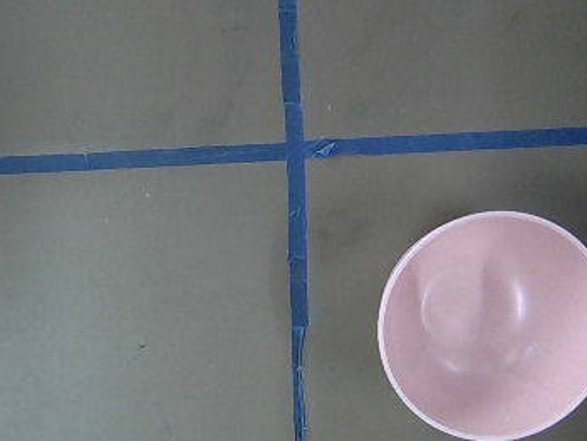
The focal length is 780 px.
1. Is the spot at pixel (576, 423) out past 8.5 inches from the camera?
Yes
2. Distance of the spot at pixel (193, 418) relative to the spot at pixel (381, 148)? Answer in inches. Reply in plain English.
They're about 7.5 inches apart.
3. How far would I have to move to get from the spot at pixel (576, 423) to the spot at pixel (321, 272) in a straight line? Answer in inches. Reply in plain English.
approx 6.9 inches
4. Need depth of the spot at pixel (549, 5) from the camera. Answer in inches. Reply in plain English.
Close to 17.3 inches.
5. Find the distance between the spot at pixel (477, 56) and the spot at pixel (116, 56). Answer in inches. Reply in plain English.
7.8 inches
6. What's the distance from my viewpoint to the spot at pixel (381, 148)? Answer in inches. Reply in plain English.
17.4 inches, roughly.
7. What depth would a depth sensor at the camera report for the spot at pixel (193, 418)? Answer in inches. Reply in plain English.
17.7 inches or so.
